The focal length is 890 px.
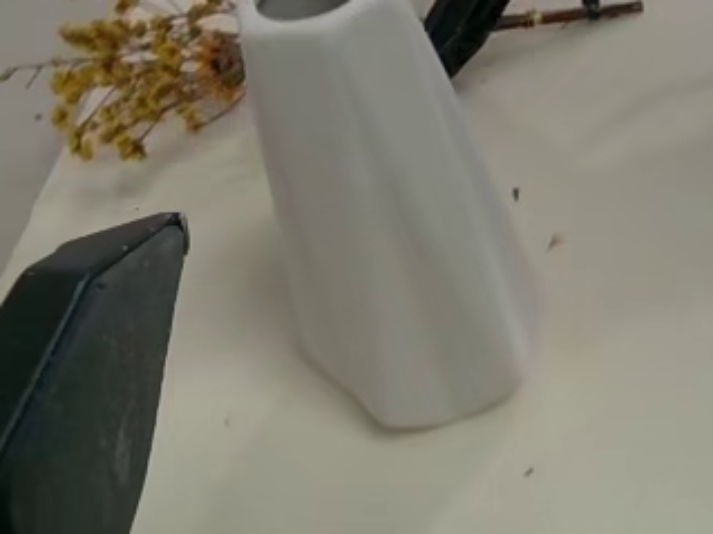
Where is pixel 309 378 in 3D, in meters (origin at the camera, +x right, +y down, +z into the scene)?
(-0.016, 0.038, 0.313)

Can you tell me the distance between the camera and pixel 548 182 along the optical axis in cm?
34.5

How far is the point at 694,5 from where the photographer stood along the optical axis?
39.4 centimetres

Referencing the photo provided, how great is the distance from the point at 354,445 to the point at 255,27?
14.4 centimetres

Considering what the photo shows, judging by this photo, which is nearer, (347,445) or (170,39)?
(347,445)

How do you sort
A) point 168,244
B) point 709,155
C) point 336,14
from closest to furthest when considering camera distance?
point 168,244 → point 336,14 → point 709,155

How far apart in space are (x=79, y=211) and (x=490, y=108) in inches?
7.77

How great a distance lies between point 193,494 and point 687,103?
242 millimetres

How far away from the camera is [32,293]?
76mm

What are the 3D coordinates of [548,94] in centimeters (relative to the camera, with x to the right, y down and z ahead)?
(8.5, -7.6, 38.1)

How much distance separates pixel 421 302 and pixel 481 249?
0.023 metres

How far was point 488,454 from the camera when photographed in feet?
0.902

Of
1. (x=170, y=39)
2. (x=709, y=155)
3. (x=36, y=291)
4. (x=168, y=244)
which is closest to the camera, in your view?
(x=36, y=291)

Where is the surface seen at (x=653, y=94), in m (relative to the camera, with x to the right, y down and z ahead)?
(0.126, -0.073, 0.362)

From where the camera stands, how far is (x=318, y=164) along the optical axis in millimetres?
221

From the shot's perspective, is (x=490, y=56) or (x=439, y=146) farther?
(x=490, y=56)

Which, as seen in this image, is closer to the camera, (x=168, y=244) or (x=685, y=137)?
(x=168, y=244)

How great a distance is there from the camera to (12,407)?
66mm

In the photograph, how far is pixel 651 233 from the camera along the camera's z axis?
1.029 ft

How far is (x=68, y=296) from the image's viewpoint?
7.6 cm

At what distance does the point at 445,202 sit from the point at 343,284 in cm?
3.7

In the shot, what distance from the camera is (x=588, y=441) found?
0.880 feet
